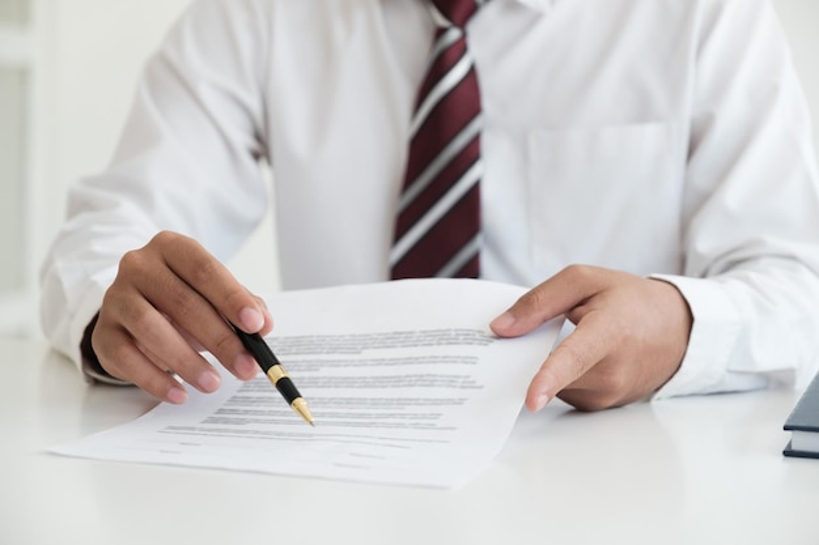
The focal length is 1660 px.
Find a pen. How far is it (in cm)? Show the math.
Pixel: (275, 373)
Edge pixels: (234, 326), (313, 424)
Size in the image = sqrt((313 - 234)**2 + (424 - 326)**2) = 126 px
Physical size ~ 6.5 cm
Depth = focal length * physical size / size in the image = 1660 * 6.5 / 126 = 85.6 cm
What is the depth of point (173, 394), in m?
0.918
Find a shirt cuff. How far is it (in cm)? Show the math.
Pixel: (704, 337)
Edge pixels: (699, 392), (709, 280)
Size in the image = sqrt((709 - 699)**2 + (392 - 280)**2) = 112 px
Physical size ~ 6.6 cm
Depth = focal length * physical size / size in the image = 1660 * 6.6 / 112 = 97.8 cm
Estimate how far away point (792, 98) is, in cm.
119.5
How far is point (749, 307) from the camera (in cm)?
99.9
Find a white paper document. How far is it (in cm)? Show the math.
Pixel: (359, 390)
Edge pixels: (52, 448), (555, 339)
Size in the image = sqrt((555 - 52)**2 + (448 - 339)**2) = 515 px
Physical size ~ 27.4 cm
Depth = focal length * physical size / size in the image = 1660 * 27.4 / 515 = 88.3 cm
